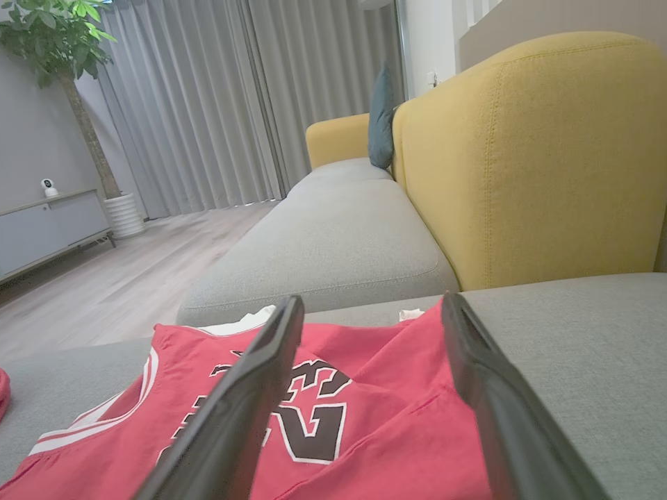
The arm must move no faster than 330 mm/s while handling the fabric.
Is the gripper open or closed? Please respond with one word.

Open

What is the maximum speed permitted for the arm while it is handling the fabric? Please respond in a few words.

330 mm/s

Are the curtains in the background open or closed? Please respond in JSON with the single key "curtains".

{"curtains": "closed"}

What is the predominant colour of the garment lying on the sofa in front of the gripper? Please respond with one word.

Red

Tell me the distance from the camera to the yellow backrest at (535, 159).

46.5cm

